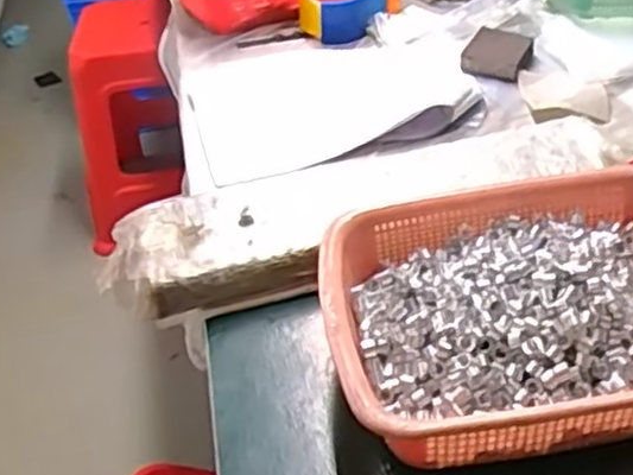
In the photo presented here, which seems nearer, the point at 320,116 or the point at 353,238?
the point at 353,238

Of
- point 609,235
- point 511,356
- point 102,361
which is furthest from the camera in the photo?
point 102,361

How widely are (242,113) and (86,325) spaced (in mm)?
806

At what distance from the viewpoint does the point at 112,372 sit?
1.60 meters

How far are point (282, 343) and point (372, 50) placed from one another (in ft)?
1.58

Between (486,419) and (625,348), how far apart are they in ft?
0.40

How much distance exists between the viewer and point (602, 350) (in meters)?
0.52

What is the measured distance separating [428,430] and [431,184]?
0.951ft

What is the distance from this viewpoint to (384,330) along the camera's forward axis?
0.56 metres

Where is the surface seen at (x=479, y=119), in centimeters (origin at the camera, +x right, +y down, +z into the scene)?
(17.3, -12.5, 83.0)

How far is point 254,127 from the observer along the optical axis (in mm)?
1030

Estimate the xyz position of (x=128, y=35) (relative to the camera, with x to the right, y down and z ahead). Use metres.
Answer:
(-0.375, -0.407, 1.603)

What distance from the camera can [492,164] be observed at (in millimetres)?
709

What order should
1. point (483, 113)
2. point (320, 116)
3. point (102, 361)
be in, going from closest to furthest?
point (483, 113), point (320, 116), point (102, 361)

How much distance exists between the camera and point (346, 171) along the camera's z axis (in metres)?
0.76

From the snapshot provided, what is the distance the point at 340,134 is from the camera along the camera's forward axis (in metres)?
1.04

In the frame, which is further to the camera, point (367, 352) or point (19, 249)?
point (19, 249)

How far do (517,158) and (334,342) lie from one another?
30.1cm

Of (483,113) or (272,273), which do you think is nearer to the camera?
(272,273)

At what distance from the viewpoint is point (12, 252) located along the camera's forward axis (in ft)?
6.03

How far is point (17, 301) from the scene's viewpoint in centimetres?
174.4

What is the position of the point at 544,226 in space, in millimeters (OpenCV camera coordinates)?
(177, -8, 607)

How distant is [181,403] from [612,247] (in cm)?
112.2
